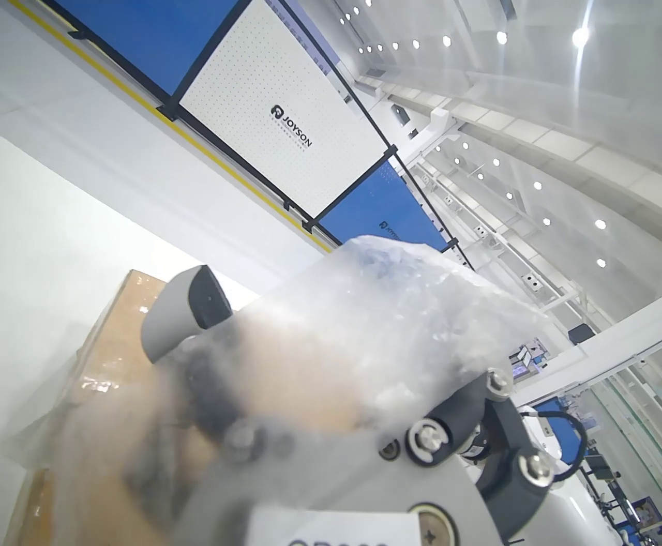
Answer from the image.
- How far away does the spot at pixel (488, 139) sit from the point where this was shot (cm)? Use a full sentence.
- The spot at pixel (488, 139) appears at a camera distance of 470 cm.
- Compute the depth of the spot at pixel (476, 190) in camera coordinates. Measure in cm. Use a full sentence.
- From the lens, the spot at pixel (476, 190) is about 532 cm away.
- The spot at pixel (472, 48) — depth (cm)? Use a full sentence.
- From where the picture was taken, the spot at pixel (472, 48) is about 390 cm away.
